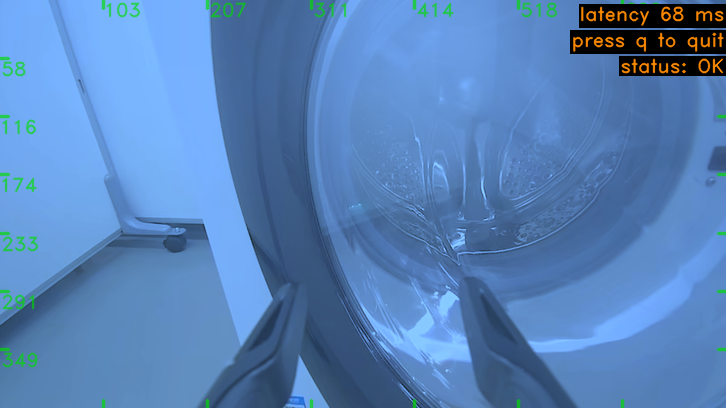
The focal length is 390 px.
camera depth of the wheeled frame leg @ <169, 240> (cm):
109.9
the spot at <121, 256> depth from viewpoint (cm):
109.1
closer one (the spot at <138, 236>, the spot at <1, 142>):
spot at <1, 142>
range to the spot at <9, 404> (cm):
64.5
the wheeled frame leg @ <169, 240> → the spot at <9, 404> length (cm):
52.1
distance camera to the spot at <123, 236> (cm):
116.0
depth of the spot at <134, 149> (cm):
106.2
